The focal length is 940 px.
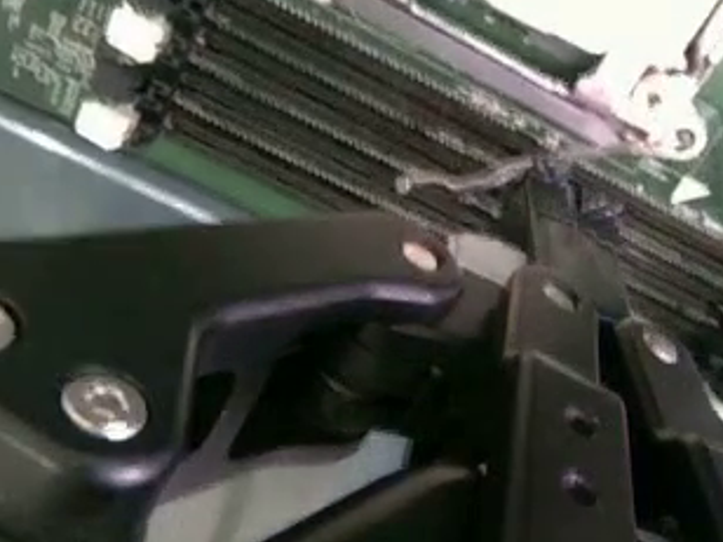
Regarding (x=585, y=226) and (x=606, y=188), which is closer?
(x=585, y=226)

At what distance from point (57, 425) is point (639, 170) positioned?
0.153 meters

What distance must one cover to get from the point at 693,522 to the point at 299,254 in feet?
0.163

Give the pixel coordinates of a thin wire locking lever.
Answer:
(461, 184)

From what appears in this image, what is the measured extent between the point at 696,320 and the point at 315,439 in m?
0.131

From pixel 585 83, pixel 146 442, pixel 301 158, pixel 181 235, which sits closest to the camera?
pixel 146 442

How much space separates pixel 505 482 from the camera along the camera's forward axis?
3.10 inches

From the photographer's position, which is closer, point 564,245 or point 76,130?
point 564,245

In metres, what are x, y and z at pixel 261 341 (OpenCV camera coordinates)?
(-0.010, 0.007, 0.096)

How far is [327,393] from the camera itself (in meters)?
0.108

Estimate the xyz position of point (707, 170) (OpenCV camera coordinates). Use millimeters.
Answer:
(75, -22, 194)

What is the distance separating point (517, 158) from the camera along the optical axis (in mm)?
197

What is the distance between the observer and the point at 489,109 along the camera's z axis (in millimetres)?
194

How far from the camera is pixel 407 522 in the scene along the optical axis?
3.12 inches

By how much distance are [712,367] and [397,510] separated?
14.8 cm

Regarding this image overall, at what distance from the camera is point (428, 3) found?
181mm

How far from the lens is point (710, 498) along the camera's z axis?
8.7 centimetres

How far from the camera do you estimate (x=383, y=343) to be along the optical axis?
10.7 cm
